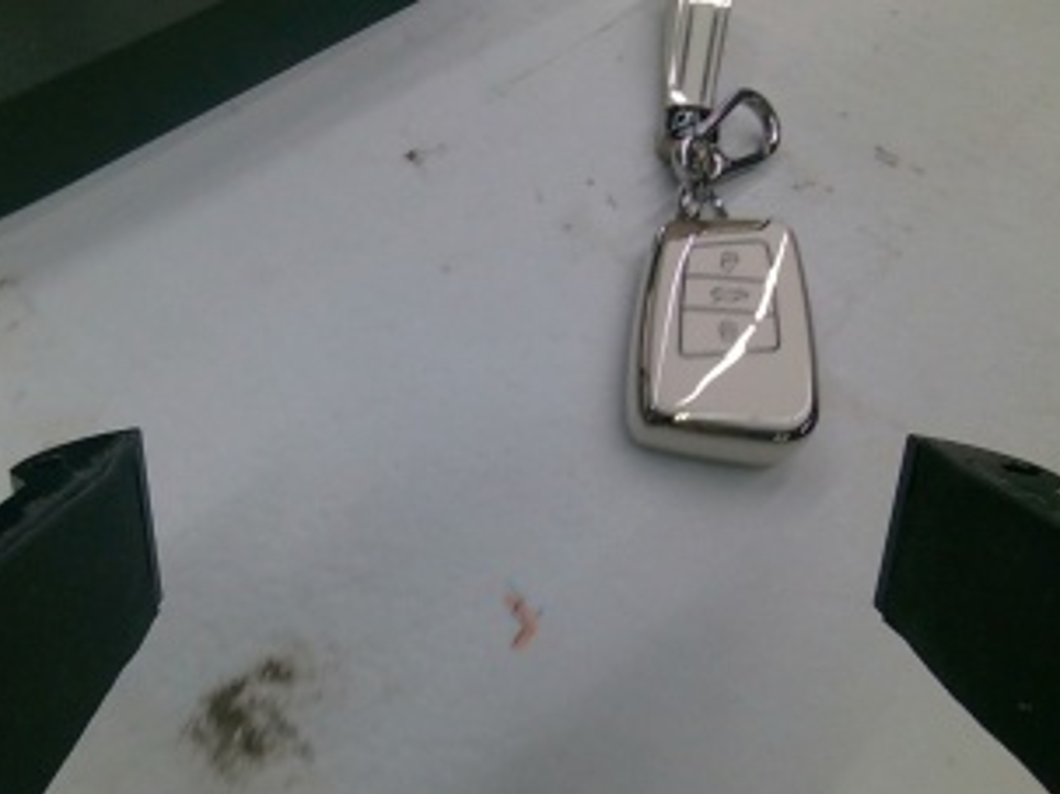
Could you tell me the width of the white key fob, in cm? Return JSON.
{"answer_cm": 4.0}
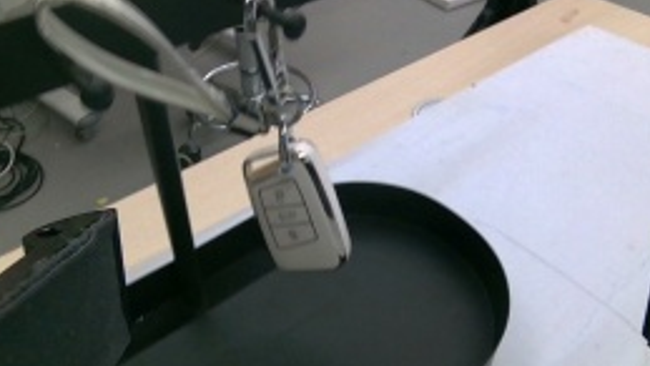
Could you tell me the width of the silver key fob, in cm? Return JSON.
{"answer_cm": 3.7}
